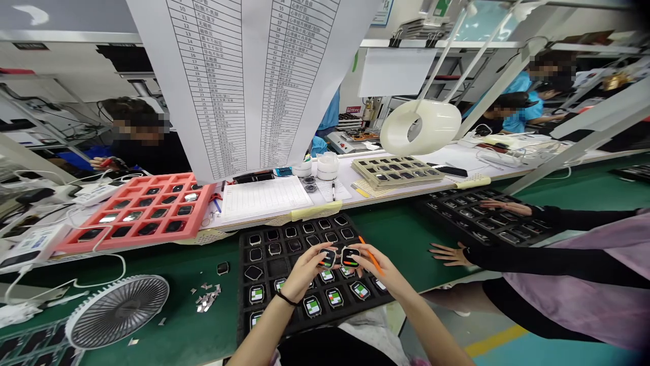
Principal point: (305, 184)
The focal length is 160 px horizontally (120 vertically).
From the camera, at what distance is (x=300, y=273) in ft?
0.984

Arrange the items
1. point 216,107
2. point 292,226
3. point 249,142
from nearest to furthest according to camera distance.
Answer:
point 216,107 < point 249,142 < point 292,226

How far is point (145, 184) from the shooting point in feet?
2.010

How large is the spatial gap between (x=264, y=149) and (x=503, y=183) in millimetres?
1357

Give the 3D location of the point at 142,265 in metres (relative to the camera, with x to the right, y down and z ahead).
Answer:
(-0.672, 0.444, 0.668)

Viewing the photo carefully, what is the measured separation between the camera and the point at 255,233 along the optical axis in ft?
2.026

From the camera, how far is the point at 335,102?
1784 millimetres

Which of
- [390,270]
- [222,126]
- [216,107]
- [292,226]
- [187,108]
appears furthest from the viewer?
[292,226]

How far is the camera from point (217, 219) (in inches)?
20.43

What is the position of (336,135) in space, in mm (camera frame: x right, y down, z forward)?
(280, -557, 1392)

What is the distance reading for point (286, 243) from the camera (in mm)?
579

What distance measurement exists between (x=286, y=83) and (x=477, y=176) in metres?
0.959

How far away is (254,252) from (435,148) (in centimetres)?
62.3

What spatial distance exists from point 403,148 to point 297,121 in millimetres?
212

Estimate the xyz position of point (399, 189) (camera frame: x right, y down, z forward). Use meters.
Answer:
(0.379, 0.030, 0.646)

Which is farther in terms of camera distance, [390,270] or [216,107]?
[390,270]

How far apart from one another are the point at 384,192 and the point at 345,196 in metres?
0.154

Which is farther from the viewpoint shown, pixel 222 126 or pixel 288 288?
pixel 288 288

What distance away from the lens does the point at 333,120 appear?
1954 millimetres

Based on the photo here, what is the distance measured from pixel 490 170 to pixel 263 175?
3.468 ft

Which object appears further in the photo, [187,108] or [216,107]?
[216,107]

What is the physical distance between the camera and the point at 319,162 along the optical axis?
2.148 feet

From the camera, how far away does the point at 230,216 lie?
52.7 cm
